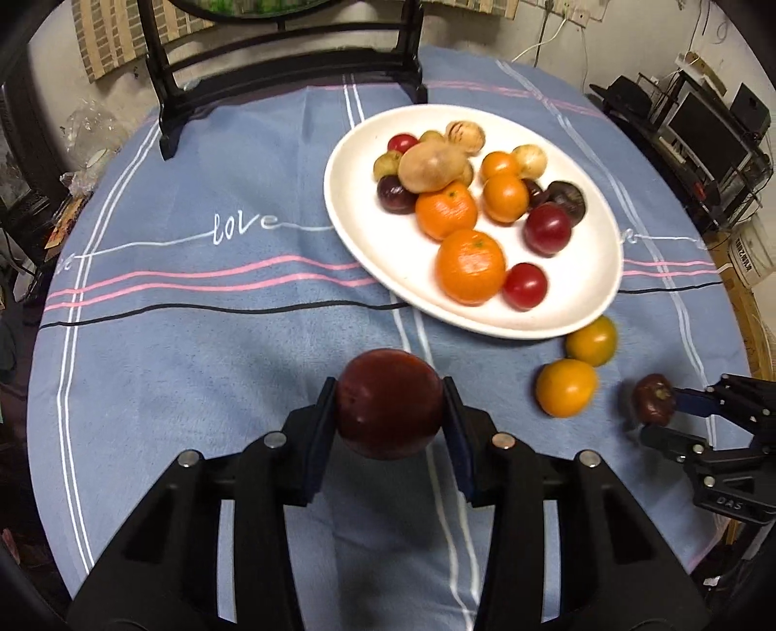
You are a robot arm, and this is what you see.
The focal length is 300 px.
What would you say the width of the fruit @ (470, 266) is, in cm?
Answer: ~4.3 centimeters.
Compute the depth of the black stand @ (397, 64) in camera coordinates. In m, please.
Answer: ~0.316 meters.
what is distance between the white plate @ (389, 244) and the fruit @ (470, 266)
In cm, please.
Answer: ~6.5 centimeters.
